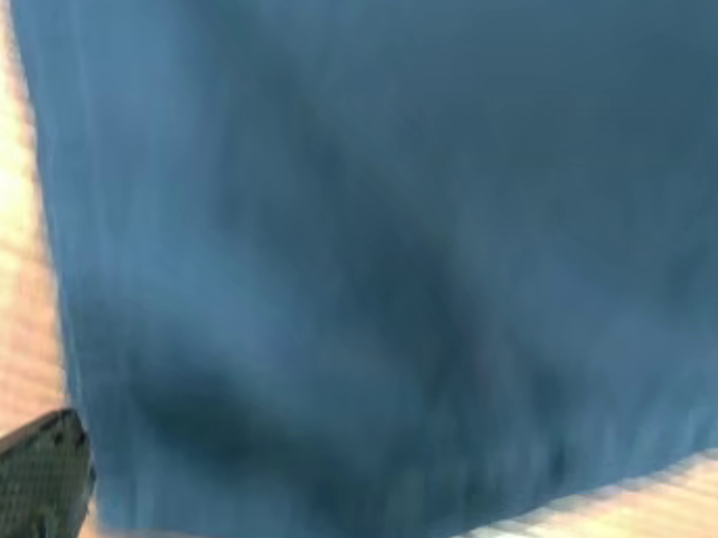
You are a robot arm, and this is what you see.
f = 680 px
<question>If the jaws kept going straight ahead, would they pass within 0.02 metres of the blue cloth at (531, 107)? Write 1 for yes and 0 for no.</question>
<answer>0</answer>
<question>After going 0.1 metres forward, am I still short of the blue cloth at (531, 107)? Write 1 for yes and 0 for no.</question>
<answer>1</answer>
